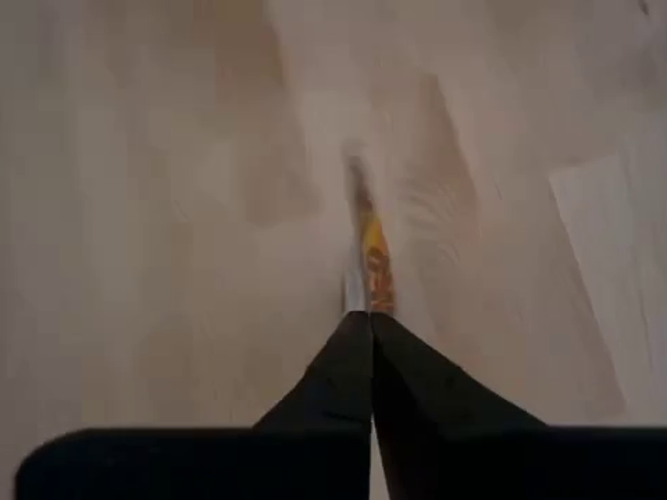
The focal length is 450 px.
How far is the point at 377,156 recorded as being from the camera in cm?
27.2

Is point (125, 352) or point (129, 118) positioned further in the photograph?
point (129, 118)

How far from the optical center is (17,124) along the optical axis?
266mm

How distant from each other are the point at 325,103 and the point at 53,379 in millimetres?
221

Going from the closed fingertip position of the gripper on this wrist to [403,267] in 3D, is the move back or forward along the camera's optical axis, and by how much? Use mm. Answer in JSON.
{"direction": "forward", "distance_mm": 150}

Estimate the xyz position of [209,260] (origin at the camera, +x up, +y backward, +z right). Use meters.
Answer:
(-0.006, -0.256, -0.071)

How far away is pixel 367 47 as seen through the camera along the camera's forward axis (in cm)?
28.5

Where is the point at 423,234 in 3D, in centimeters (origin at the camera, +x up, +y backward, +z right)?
(0.9, -26.4, 5.2)

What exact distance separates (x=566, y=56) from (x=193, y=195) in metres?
0.251

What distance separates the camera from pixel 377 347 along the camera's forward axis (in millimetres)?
85

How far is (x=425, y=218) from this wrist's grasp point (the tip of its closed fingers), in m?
0.167

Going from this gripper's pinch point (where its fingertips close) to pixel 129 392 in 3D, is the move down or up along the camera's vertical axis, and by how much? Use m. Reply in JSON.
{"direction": "down", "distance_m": 0.057}

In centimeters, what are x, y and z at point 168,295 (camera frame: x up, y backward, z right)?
(-2.5, -25.1, -9.3)

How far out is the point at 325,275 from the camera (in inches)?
10.12

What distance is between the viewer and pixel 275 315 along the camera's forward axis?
0.826 ft

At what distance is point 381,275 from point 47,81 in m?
0.234

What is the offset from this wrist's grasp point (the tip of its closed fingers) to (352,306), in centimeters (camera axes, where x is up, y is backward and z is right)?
(-1.1, -14.5, 0.1)

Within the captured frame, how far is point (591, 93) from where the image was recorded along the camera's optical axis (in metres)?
0.286

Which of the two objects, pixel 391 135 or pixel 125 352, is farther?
pixel 391 135

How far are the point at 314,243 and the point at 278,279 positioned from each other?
1.15 inches

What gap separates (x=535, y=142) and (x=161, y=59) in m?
0.237

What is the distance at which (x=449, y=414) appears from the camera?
0.061 metres

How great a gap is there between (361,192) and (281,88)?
8.2cm

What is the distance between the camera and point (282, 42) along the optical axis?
11.14 inches

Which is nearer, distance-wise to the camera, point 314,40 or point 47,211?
point 47,211
